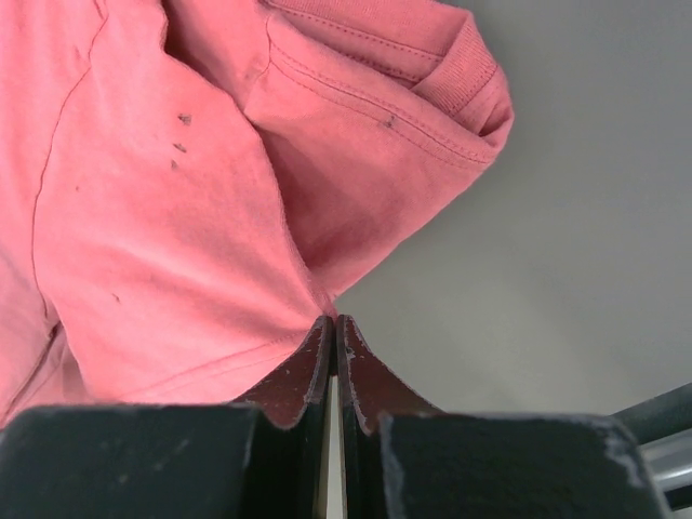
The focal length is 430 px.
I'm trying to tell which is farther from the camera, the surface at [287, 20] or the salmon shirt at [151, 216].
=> the salmon shirt at [151, 216]
